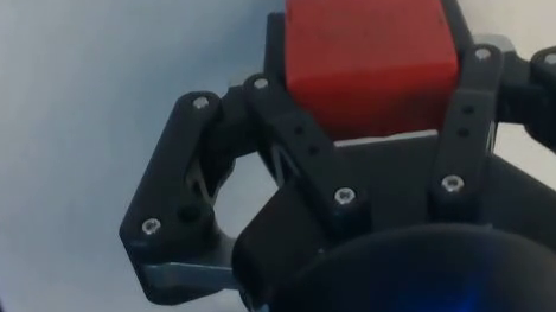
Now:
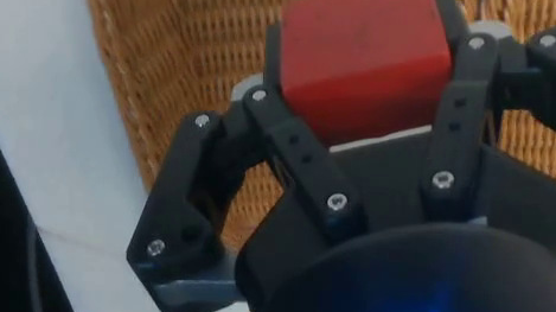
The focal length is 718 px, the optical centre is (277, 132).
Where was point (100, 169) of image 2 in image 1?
out of view
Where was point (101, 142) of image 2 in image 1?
out of view
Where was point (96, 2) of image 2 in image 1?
out of view
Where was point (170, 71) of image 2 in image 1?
out of view
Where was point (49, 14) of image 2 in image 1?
out of view
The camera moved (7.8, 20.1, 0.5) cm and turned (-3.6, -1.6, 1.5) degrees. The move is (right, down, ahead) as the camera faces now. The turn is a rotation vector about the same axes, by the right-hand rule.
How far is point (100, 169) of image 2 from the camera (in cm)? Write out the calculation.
Match in image 1: out of view, so can't triangulate
Depth by eye ≈ 54.9 cm
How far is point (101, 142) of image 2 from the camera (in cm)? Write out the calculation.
Match in image 1: out of view, so can't triangulate
Depth by eye ≈ 52.9 cm
